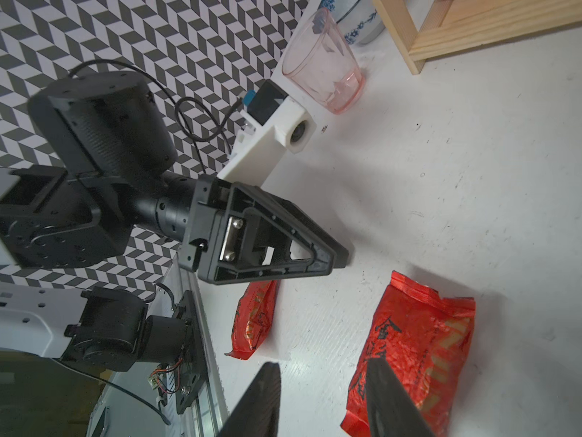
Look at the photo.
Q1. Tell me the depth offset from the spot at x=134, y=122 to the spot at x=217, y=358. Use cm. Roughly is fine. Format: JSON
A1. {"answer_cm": 13}

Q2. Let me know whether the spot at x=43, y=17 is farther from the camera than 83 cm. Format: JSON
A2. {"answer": false}

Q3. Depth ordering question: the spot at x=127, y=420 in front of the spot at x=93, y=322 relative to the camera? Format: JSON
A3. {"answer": false}

